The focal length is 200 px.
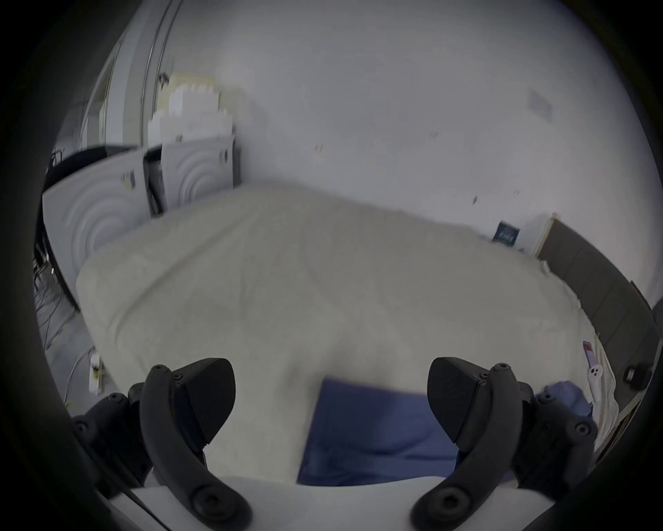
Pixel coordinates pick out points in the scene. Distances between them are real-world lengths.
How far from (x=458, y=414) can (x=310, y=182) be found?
1.291 meters

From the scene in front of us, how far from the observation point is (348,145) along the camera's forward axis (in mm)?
991

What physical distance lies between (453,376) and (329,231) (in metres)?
0.603

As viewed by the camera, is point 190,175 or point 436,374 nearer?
point 436,374

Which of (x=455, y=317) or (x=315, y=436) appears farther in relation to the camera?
(x=455, y=317)

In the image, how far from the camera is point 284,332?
1.039ft

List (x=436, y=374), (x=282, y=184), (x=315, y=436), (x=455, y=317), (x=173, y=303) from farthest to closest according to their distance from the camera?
1. (x=282, y=184)
2. (x=455, y=317)
3. (x=173, y=303)
4. (x=315, y=436)
5. (x=436, y=374)

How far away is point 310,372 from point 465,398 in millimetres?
250

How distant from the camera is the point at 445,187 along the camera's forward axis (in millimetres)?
934

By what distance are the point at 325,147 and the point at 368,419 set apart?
124.1 centimetres

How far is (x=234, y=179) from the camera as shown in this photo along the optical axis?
1.280m

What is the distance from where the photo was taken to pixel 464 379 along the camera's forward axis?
2.39 inches

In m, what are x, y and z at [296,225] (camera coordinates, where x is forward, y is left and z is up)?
(0.650, 0.121, 0.138)

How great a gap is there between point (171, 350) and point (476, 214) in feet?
4.603

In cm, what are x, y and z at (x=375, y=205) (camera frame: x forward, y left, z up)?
(99.3, -22.8, 32.0)

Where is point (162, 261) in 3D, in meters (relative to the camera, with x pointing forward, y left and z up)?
(0.405, 0.466, 0.012)

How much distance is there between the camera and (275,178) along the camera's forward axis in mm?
1238

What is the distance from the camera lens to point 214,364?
0.244 ft

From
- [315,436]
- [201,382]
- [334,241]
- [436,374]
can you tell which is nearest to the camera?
[201,382]

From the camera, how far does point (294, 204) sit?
840 millimetres

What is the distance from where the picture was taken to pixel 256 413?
0.199 meters

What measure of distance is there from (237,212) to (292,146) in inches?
27.05
